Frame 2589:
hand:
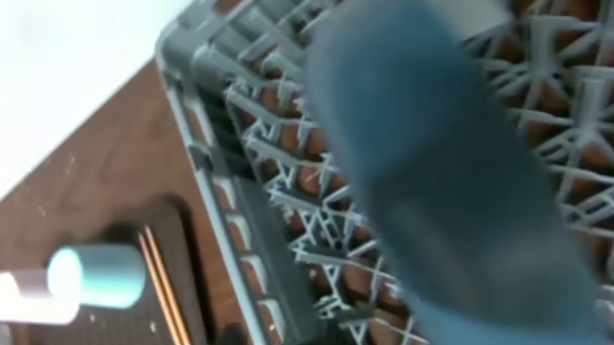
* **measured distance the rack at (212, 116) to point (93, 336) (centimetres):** 32.3
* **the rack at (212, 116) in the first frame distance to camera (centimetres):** 45.0
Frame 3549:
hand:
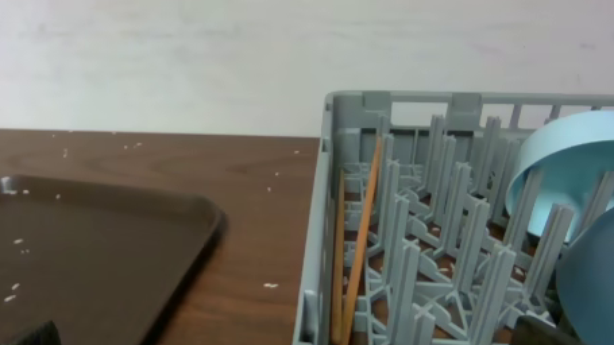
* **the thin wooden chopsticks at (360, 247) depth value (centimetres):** 34.1
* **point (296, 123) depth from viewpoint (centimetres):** 61.4
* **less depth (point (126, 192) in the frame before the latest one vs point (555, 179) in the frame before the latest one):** point (555, 179) in the frame before the latest one
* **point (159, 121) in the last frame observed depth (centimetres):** 63.3
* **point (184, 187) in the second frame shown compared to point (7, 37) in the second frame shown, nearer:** point (184, 187) in the second frame shown
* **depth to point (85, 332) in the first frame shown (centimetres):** 53.3
